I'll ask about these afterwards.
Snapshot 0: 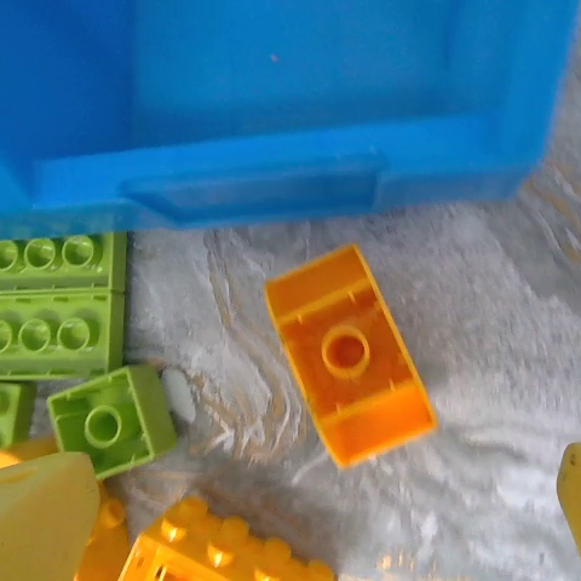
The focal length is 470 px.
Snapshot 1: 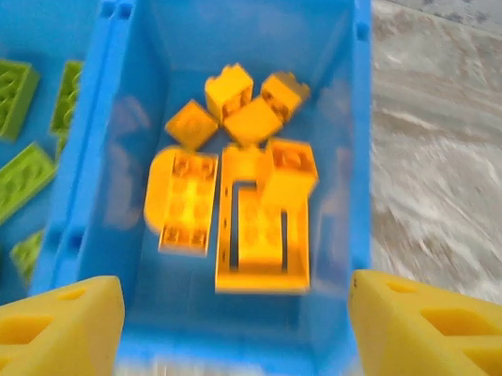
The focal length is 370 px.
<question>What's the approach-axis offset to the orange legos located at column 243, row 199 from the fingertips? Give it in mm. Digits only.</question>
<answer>164</answer>
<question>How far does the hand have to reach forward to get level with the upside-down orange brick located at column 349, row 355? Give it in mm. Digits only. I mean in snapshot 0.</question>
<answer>49</answer>
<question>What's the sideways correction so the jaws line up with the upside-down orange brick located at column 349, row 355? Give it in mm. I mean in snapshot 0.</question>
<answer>right by 7</answer>
